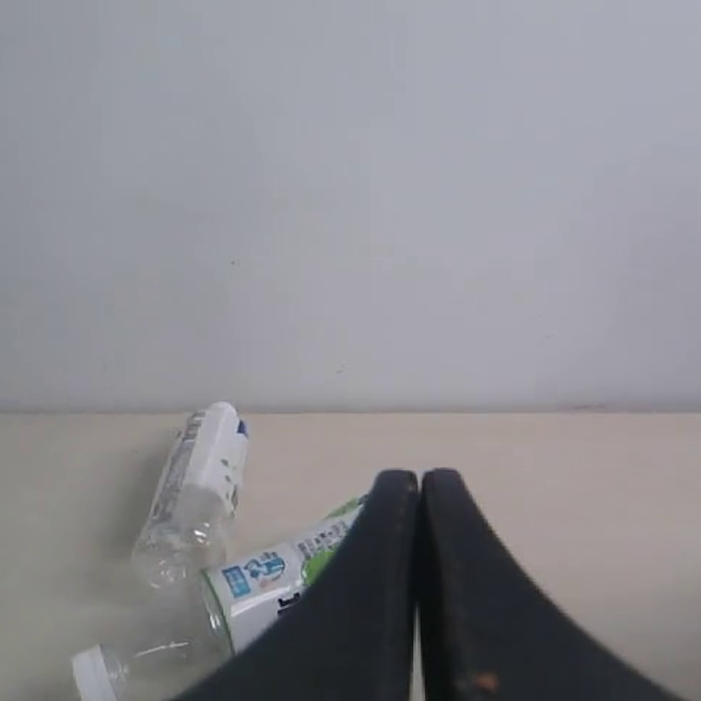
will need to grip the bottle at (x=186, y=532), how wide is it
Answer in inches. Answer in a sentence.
The real-world width of the bottle at (x=186, y=532) is close to 2.4 inches.

